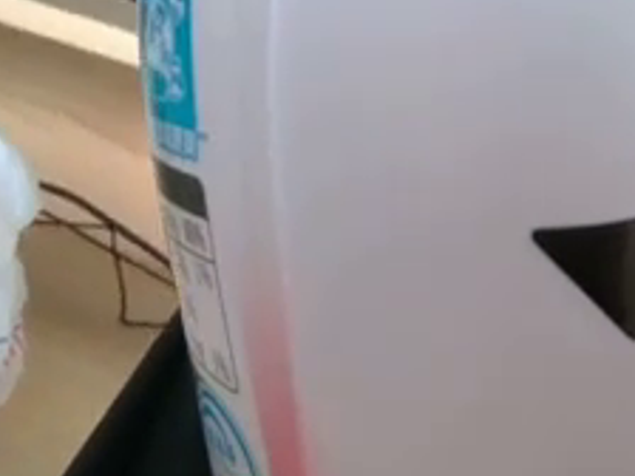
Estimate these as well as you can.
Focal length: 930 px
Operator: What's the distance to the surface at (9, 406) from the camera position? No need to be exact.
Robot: That's 48 cm.
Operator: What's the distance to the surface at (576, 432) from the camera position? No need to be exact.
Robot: That's 7 cm.
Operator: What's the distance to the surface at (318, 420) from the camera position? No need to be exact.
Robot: That's 7 cm.
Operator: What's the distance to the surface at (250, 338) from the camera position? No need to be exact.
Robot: That's 7 cm.
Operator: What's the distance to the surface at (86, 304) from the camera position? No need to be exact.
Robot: That's 60 cm.
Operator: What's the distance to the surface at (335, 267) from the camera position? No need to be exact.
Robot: That's 6 cm.
